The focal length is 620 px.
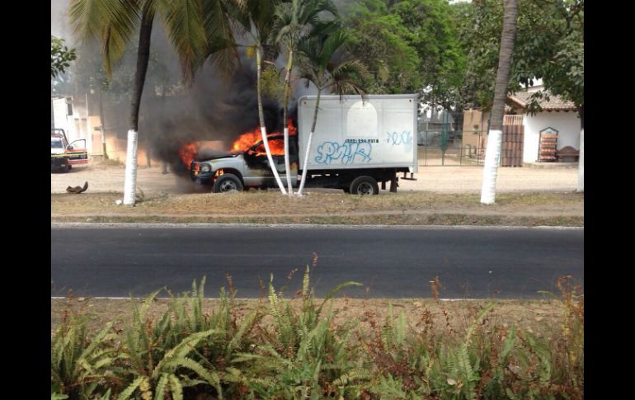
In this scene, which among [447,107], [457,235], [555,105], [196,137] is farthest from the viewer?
[447,107]

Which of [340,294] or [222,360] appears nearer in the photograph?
[222,360]

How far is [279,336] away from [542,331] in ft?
7.69

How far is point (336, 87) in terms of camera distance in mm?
15805

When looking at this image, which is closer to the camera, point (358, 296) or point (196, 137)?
point (358, 296)

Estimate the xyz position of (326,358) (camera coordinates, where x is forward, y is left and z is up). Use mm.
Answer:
(4219, -59, -1072)

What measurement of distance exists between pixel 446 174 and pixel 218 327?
24458 mm

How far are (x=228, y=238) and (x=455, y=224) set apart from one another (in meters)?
4.79

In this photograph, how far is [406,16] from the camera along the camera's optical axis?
32.6 metres

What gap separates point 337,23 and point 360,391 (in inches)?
522

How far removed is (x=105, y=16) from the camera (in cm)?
1318

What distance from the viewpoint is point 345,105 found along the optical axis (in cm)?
1805

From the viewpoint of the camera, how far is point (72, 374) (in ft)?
12.9

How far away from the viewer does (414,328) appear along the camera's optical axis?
543 centimetres

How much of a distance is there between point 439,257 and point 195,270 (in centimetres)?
368

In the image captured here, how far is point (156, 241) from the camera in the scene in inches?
439

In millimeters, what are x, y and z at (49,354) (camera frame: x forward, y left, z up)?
(2914, 1251, -721)

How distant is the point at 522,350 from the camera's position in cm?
425

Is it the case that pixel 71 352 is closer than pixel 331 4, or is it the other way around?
pixel 71 352

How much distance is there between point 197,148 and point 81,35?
875cm

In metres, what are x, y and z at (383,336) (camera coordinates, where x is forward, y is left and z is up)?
(4.40, -0.47, -0.96)

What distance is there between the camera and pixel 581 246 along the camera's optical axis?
10.7 metres

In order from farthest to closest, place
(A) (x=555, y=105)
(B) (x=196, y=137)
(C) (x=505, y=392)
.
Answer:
(A) (x=555, y=105)
(B) (x=196, y=137)
(C) (x=505, y=392)
